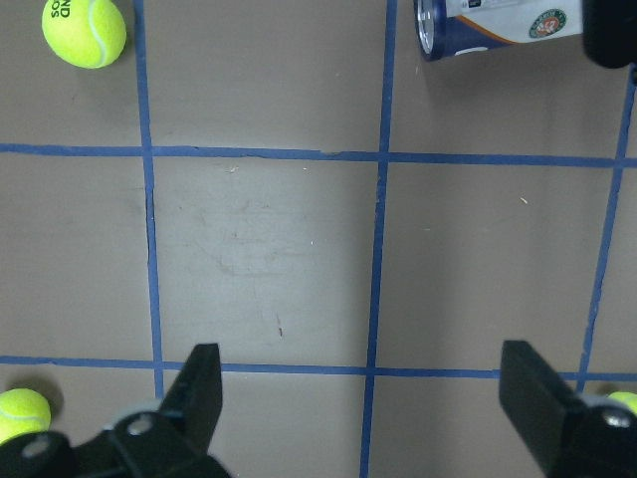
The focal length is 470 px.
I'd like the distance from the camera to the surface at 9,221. Estimated at 49.8 centimetres.
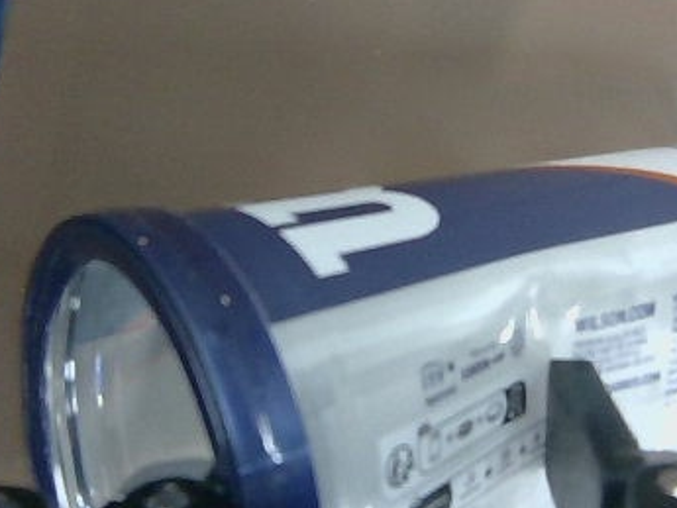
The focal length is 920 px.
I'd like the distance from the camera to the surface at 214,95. Estimated at 17.6 centimetres.
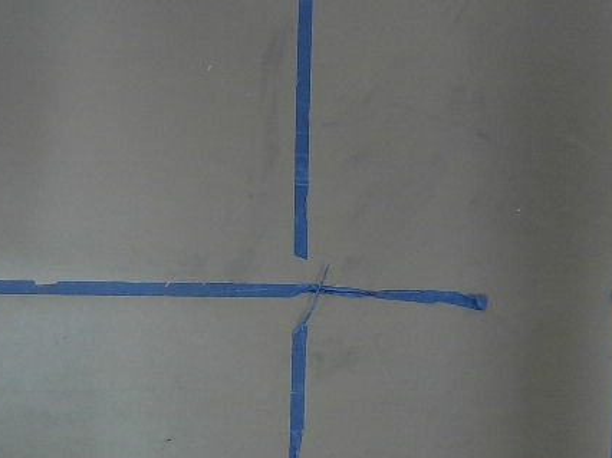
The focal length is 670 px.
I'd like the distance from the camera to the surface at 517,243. Estimated at 49.3 centimetres.
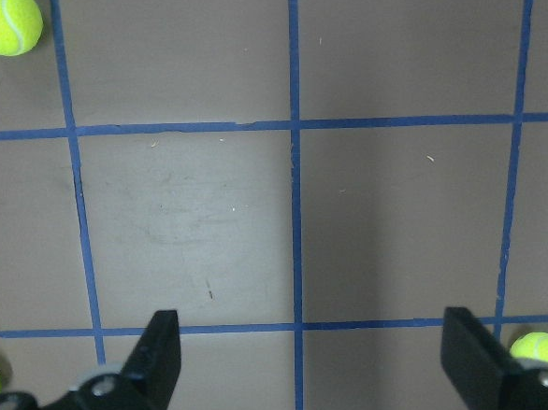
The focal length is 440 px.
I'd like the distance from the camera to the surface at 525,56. Estimated at 46.2 centimetres.
